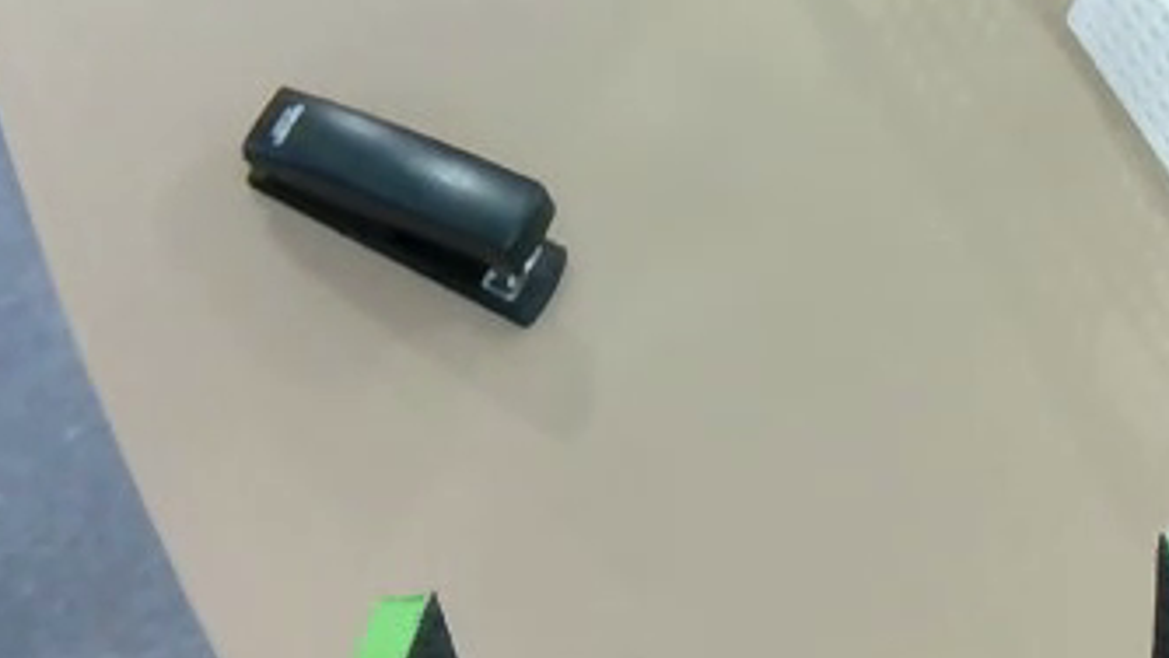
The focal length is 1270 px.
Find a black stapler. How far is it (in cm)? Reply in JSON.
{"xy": [397, 190], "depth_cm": 40.7}
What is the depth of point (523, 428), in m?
0.442
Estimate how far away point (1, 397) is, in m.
1.282
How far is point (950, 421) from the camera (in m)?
0.470
